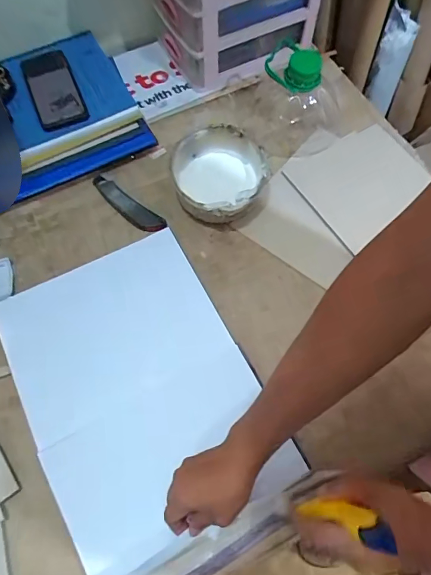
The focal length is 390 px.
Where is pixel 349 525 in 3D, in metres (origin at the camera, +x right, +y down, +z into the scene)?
(0.118, 0.209, 0.346)

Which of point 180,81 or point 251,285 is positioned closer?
point 251,285

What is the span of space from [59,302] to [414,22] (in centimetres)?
90.3

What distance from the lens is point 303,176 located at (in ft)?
2.25

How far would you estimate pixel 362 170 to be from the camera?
2.322 ft

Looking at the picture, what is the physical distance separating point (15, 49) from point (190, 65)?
1.406ft

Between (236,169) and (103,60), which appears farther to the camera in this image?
(103,60)

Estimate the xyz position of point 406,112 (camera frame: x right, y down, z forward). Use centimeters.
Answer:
(46.0, -42.1, 95.1)

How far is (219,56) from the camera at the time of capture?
0.70 metres

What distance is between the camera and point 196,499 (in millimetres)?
408

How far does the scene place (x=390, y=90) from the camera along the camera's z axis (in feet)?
2.95

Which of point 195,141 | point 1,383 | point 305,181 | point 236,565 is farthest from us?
point 305,181

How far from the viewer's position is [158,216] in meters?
0.62

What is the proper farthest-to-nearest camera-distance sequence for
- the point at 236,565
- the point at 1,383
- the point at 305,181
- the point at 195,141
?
the point at 305,181 → the point at 195,141 → the point at 1,383 → the point at 236,565

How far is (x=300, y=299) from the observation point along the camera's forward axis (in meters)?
0.57

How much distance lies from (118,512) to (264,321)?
0.992ft

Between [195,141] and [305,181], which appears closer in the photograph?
[195,141]

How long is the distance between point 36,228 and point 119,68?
0.35 meters

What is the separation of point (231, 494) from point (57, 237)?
441 mm

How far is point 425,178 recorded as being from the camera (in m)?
0.72

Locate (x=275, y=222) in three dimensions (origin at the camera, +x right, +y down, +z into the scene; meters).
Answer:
(0.097, -0.103, 0.632)

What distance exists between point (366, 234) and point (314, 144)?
199 millimetres

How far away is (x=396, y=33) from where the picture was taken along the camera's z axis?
32.25 inches
